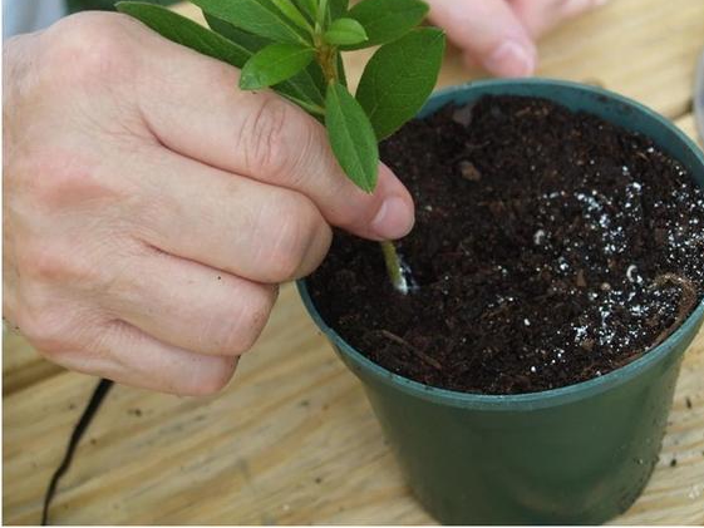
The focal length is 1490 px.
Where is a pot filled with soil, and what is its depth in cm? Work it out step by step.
Position in the image: (532, 297)
Opposite edges: (472, 523), (589, 87)
Apparent span = √((589 − 472)² + (523 − 87)²) = 451 px
True span ≈ 12.6 cm
Depth = focal length × true span / apparent span = 1490 × 12.6 / 451 = 41.6 cm
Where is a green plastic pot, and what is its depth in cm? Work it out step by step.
Position in the image: (544, 425)
Opposite edges: (483, 523), (653, 113)
Apparent span = √((653 − 483)² + (523 − 113)²) = 444 px
True span ≈ 12.4 cm
Depth = focal length × true span / apparent span = 1490 × 12.4 / 444 = 41.6 cm
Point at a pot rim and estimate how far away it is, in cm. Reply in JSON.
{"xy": [579, 386], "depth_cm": 37.4}
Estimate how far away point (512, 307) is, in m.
0.405
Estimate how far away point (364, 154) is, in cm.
35.7
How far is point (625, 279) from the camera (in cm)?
40.7
